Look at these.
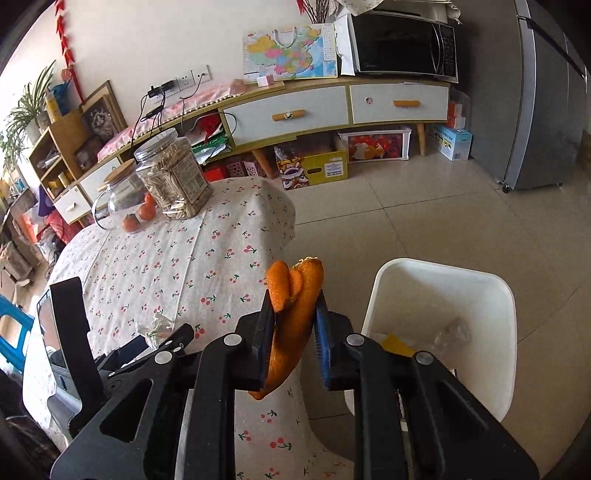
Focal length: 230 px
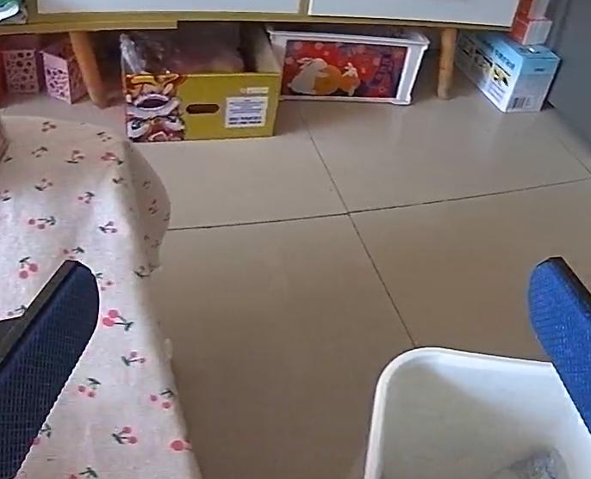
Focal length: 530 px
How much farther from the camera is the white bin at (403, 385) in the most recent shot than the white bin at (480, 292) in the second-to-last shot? 112 millimeters
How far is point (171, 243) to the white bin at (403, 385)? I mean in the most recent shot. Approximately 468 millimeters
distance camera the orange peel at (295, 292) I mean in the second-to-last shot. Approximately 109 millimeters
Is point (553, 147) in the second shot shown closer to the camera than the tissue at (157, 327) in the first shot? No
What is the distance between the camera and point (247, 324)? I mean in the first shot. Approximately 90 millimeters
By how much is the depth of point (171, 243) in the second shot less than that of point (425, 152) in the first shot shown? 173 millimeters
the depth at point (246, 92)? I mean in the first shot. Approximately 713 millimeters
